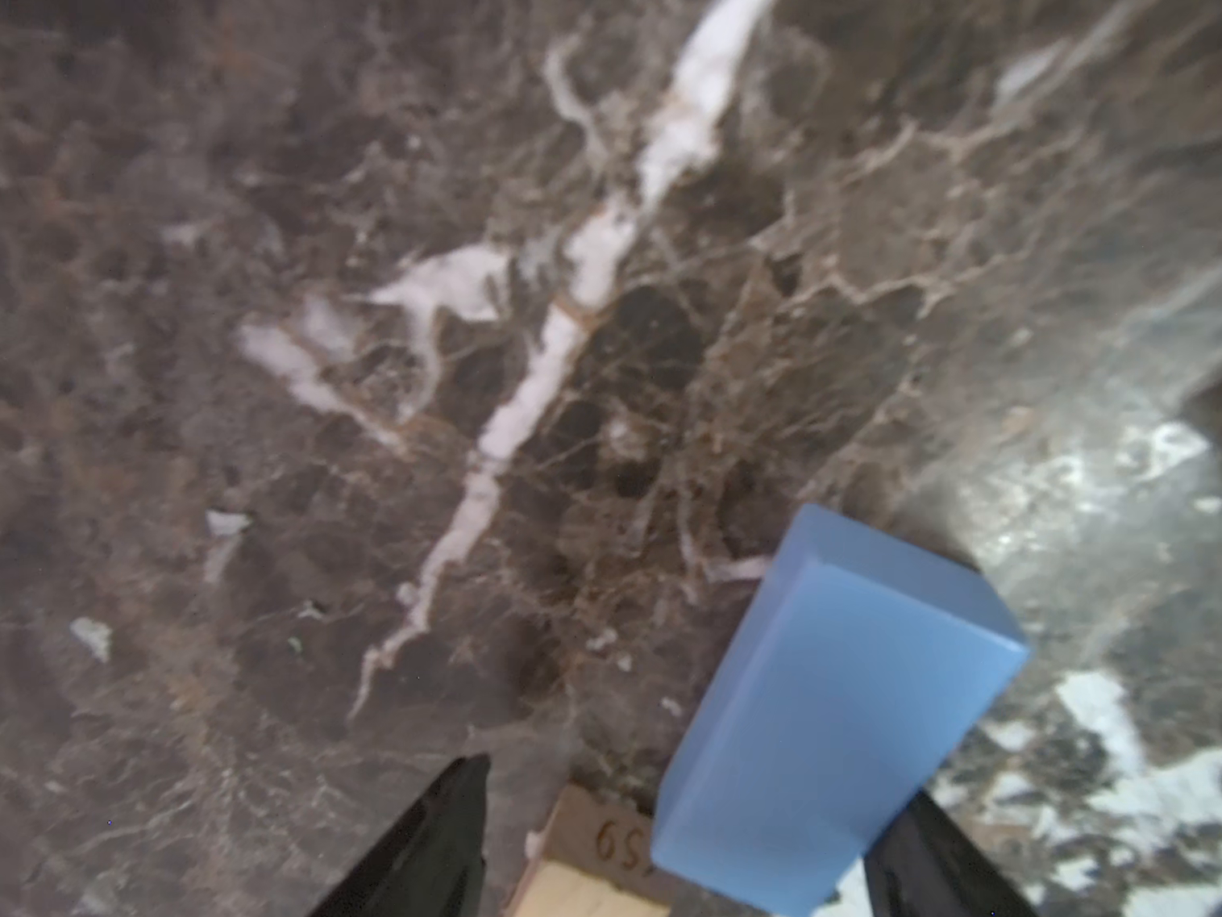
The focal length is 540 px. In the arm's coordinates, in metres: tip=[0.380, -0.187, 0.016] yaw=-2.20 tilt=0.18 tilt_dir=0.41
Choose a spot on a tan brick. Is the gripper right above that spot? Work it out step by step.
Tan brick: pixel (585, 897)
Going straight down, the gripper lands at: (671, 787)
Offset right in the image: about -0.014 m
Offset up in the image: about -0.016 m
Image right, in the arm's axes = (cos(yaw), sin(yaw)) = (cos(-2.20), sin(-2.20)) = (-0.589, -0.808)
Image up, in the arm's axes = (-sin(yaw), cos(yaw)) = (0.808, -0.589)
Move = offset right * image right + offset up * image up = -0.014 * (-0.589, -0.808) + (-0.016) * (0.808, -0.589) = (-0.005, 0.021) m
Goal = tip + move = (0.380, -0.187) + (-0.005, 0.021) = (0.375, -0.166) m
Distance to move = sqrt((-0.005)^2 + 0.021^2) = 0.022 m
Lined up (within 0.02 m)? 0.022 >= 0.02, so no
